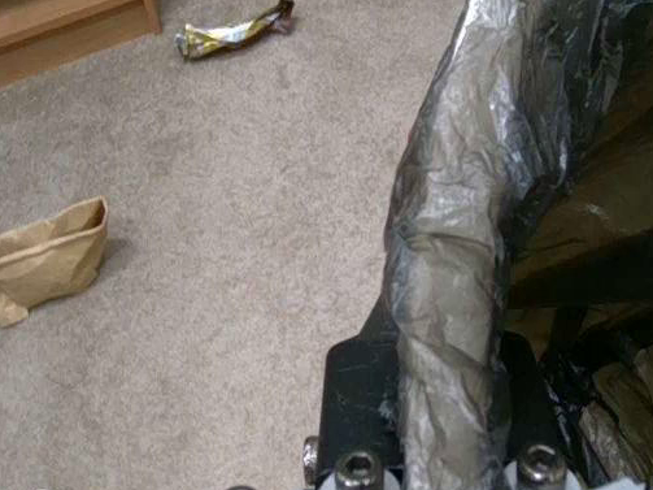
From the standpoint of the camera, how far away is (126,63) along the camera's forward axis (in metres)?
1.067

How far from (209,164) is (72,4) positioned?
15.56 inches

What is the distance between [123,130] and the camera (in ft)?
3.168

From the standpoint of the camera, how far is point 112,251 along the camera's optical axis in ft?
2.805

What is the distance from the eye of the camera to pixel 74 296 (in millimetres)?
817

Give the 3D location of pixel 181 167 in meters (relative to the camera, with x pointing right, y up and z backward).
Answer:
(-0.204, 0.082, -0.912)

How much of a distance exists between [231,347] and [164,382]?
79mm

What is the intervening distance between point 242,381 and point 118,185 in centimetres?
34.4

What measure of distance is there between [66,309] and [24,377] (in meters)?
0.085

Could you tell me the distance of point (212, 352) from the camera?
2.351 ft

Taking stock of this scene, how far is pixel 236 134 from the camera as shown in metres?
0.937

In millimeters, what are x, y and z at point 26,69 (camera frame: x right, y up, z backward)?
(-502, 221, -1099)

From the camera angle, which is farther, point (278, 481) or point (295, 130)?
point (295, 130)

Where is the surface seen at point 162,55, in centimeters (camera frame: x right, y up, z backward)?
(-26.7, 23.4, -106.8)

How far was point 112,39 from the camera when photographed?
1125 millimetres

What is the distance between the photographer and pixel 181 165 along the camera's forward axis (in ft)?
3.005

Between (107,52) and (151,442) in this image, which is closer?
(151,442)

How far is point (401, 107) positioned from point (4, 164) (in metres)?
0.584

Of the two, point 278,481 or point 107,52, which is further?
point 107,52

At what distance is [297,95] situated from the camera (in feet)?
3.125

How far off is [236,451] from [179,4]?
0.718 metres
